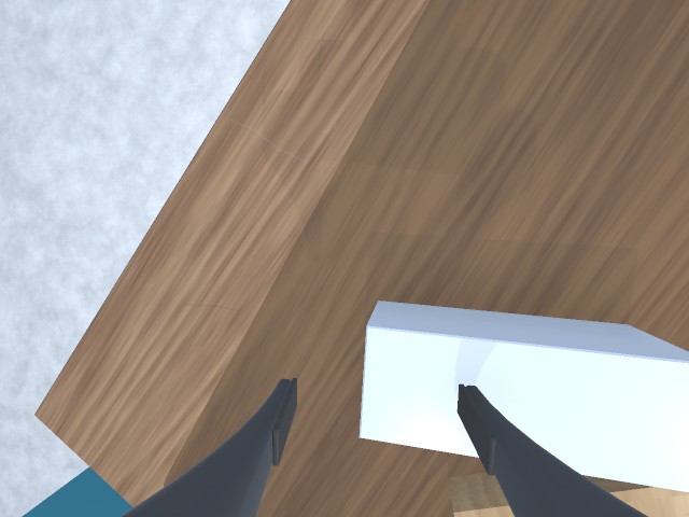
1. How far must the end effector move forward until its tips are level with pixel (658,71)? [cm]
5.9 cm
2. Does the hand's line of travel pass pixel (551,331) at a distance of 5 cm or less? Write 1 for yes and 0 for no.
0
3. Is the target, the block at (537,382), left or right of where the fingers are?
Right
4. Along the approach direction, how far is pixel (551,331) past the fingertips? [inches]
1.1 in
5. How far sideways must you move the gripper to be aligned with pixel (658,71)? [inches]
Right 5.7 in
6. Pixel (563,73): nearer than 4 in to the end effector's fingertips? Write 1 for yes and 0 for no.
0
